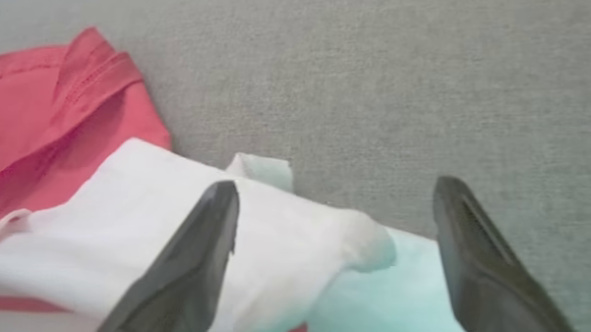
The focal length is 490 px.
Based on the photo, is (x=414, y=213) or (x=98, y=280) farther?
(x=414, y=213)

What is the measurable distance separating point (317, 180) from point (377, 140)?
0.031 m

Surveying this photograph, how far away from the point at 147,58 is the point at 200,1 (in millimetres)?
56

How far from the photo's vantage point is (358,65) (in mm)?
235

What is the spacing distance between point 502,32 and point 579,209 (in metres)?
0.098

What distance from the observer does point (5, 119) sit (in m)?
0.270

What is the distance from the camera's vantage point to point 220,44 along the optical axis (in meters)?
0.274

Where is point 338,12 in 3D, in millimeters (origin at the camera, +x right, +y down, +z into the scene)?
(24, -85, 264)

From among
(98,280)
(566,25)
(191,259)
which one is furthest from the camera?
(566,25)

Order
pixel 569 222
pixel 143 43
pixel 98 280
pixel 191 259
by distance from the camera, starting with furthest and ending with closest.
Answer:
pixel 143 43 → pixel 569 222 → pixel 98 280 → pixel 191 259

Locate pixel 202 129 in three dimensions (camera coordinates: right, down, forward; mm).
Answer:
(-45, -18, 238)

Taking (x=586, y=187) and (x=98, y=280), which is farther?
(x=586, y=187)

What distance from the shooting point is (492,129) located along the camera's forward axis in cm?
19.5

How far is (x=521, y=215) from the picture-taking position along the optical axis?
0.564 feet

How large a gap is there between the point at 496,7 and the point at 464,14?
1.6cm

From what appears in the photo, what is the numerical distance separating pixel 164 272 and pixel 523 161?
0.150 meters

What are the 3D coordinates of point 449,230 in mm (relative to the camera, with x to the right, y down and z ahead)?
(30, 13, 92)

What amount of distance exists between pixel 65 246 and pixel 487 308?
0.117 meters

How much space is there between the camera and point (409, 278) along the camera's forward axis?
6.43 inches

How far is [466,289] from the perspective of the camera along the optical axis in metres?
0.082

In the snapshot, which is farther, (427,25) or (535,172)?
(427,25)

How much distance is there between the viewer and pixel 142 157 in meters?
0.191

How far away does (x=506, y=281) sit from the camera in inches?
3.06
